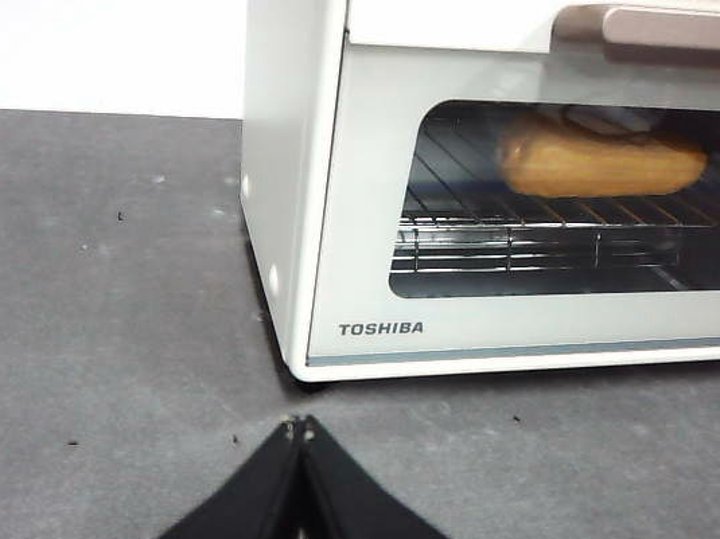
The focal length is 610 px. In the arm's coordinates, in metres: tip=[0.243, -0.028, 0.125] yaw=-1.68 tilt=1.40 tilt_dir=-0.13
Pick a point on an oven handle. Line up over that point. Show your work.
Oven handle: pixel (649, 35)
Where the gripper would land: below the picture
Gap right in the picture ≈ 0.105 m
Gap up in the picture ≈ 0.120 m
Picture right, in the arm's axes = (cos(yaw), sin(yaw)) = (cos(-1.68), sin(-1.68)) = (-0.109, -0.994)
Picture up, in the arm's axes = (-sin(yaw), cos(yaw)) = (0.994, -0.109)
Move = gap right × picture right + gap up × picture up = 0.105 × (-0.109, -0.994) + 0.120 × (0.994, -0.109) = (0.108, -0.117) m
New position = tip + move = (0.243, -0.028) + (0.108, -0.117) = (0.351, -0.145) m
Length of the move = √(0.108² + (-0.117)²) = 0.159 m
Lined up before moving (within 0.02 m)? 0.159 ≥ 0.02, so no
